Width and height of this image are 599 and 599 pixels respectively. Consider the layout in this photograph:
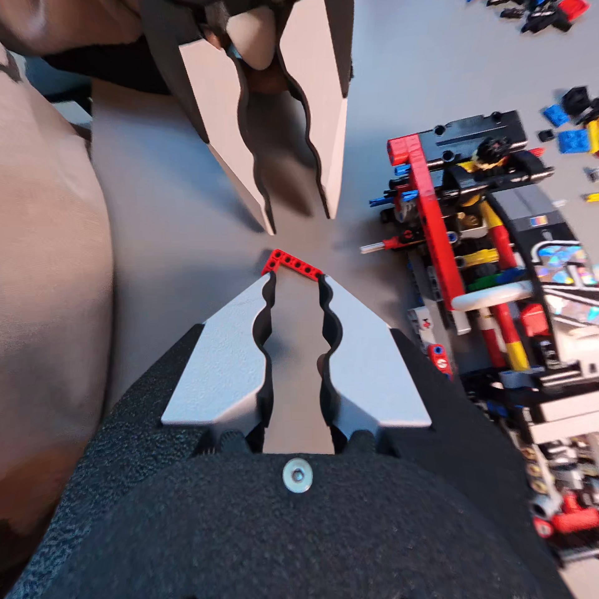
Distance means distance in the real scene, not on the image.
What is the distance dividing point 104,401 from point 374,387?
0.194 metres

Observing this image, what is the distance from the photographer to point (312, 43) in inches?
4.76

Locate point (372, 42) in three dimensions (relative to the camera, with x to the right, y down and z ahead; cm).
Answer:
(6.0, -21.1, 20.7)

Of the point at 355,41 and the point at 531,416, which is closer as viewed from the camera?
the point at 531,416

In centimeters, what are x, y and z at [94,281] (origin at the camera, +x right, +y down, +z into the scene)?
(-13.8, -1.2, 17.0)

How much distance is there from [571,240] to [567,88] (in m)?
0.181

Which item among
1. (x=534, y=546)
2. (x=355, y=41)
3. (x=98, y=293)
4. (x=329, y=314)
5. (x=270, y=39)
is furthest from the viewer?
(x=355, y=41)

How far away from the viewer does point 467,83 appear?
0.197m

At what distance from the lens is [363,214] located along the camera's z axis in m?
0.187

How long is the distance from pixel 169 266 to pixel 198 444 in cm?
16.0

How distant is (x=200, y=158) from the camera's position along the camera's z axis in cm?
20.0

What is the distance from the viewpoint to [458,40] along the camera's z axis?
203 millimetres

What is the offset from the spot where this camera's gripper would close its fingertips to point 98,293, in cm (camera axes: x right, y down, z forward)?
(-13.7, 1.0, 1.9)

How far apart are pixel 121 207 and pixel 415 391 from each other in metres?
0.235

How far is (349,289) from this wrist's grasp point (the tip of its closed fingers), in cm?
4.5

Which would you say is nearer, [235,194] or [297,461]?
[297,461]

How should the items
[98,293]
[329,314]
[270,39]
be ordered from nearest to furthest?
[329,314]
[270,39]
[98,293]

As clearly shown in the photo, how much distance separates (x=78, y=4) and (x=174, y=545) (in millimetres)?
322

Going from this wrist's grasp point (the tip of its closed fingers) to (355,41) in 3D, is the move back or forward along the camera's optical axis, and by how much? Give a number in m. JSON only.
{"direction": "forward", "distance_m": 0.055}

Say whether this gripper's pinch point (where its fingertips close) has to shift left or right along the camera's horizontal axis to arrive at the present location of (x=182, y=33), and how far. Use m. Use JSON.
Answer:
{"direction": "left", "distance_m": 0.055}

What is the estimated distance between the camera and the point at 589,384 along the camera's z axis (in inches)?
4.83

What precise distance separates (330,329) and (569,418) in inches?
4.60

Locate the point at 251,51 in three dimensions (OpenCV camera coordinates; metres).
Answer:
(-0.026, -0.137, 0.139)

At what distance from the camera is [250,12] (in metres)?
0.125

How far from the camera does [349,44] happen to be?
0.121m

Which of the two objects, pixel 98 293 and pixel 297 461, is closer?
pixel 297 461

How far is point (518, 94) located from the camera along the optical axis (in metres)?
0.194
